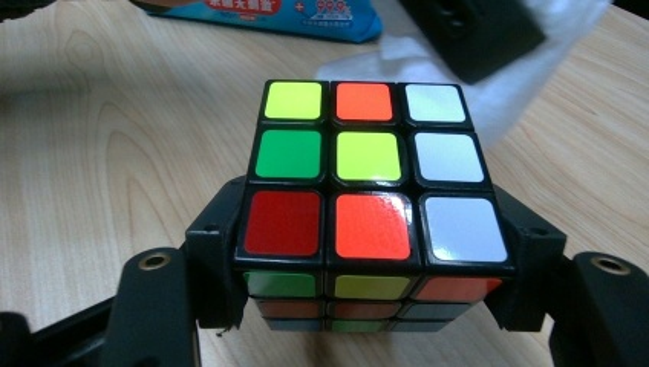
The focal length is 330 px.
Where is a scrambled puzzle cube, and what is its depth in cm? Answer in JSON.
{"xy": [368, 167], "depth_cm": 6.9}
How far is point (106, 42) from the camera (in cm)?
24.4
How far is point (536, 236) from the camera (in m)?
0.059
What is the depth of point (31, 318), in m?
0.125
